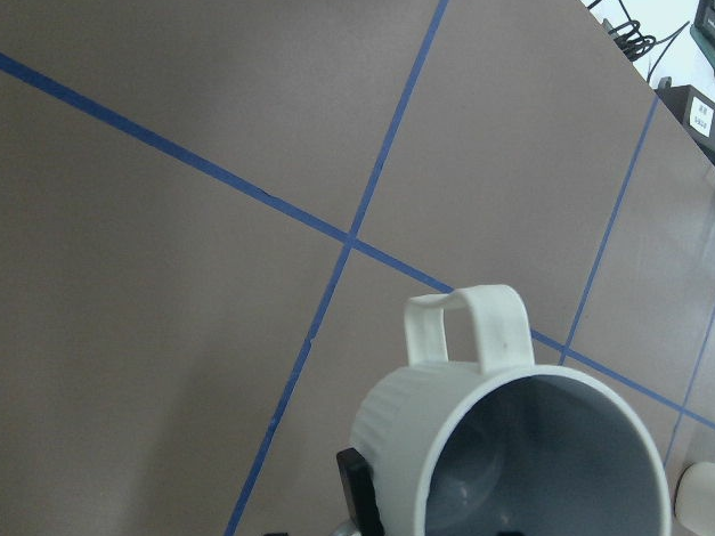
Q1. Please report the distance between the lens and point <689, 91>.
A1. 35.3 in

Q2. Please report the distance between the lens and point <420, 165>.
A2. 21.6 in

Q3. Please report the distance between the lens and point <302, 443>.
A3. 20.2 in

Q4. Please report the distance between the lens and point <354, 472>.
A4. 7.7 in

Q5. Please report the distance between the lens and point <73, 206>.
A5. 14.9 in

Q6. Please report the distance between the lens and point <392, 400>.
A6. 8.5 in

